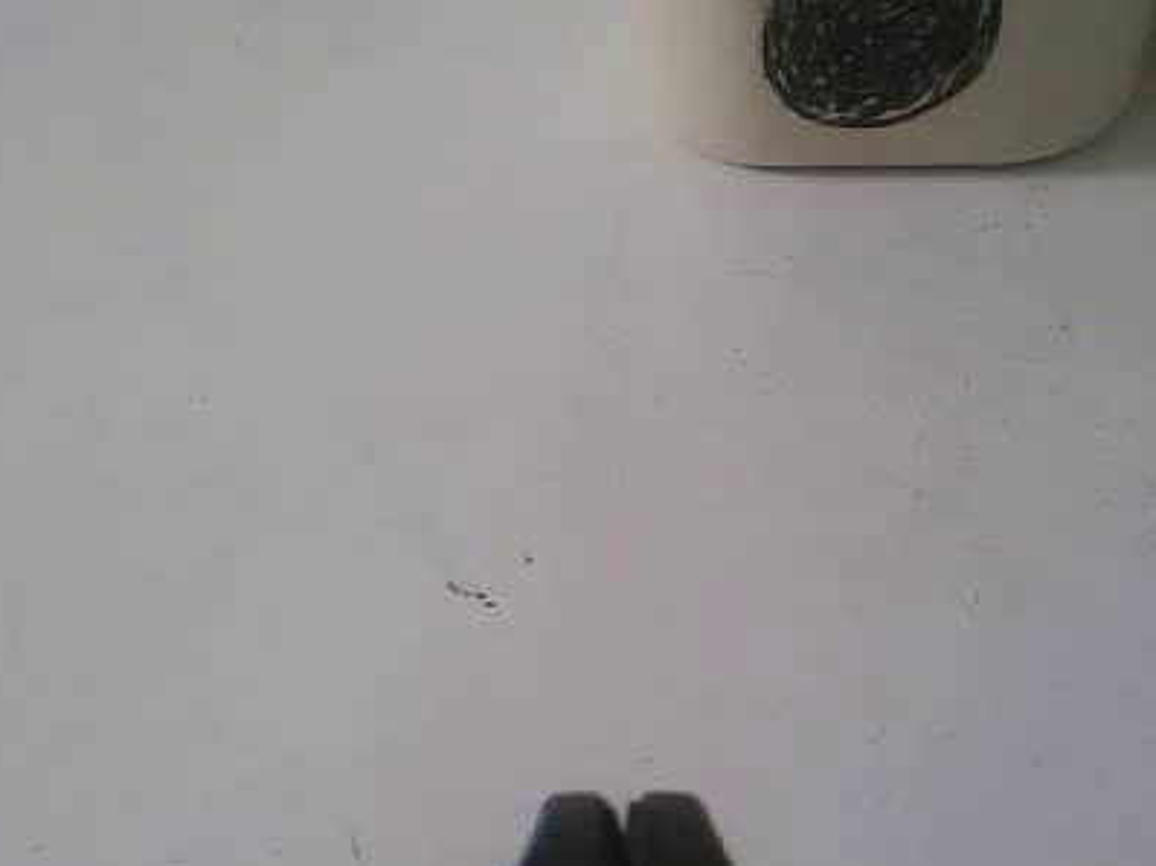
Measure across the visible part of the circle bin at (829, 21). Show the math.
Actual span ≈ 15.1 cm
Opposite edges: (643, 24), (1148, 24)
Apparent span = 1148 − 643 = 505 px
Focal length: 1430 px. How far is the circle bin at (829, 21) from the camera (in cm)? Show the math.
Distance = focal length × actual span ÷ apparent span = 1430 × 15.1 ÷ 505 = 42.8 cm
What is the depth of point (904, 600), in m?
0.318
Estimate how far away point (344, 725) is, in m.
0.300
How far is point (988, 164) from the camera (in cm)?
45.0
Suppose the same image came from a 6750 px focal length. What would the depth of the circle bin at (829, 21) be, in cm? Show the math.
Distance = focal length × actual span ÷ apparent span = 6750 × 15.1 ÷ 505 = 201.8 cm
